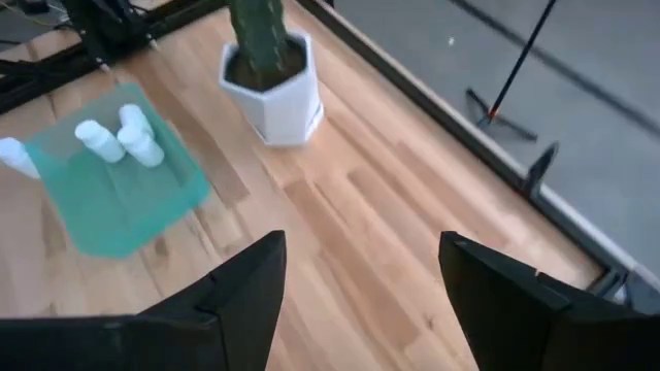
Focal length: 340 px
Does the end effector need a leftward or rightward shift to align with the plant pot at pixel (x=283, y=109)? left
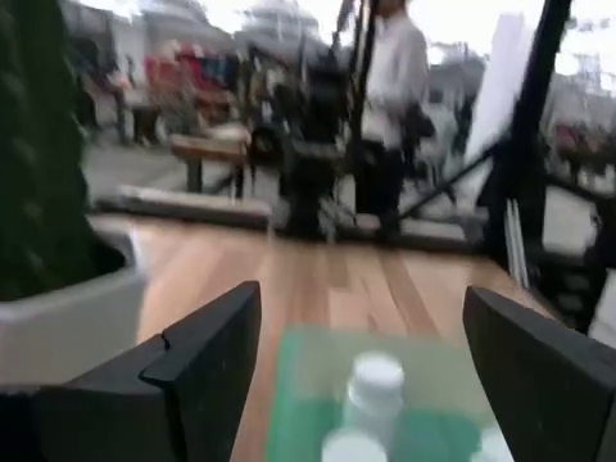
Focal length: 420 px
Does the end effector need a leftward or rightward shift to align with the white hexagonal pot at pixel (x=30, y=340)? left
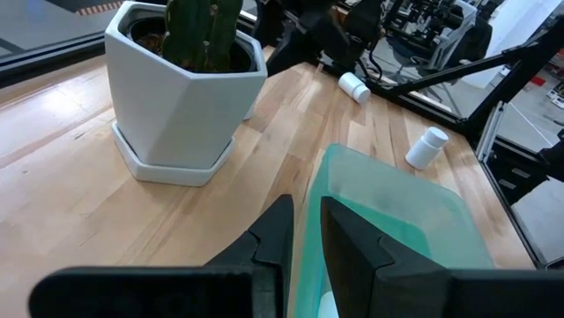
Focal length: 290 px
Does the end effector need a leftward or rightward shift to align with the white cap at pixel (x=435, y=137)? right
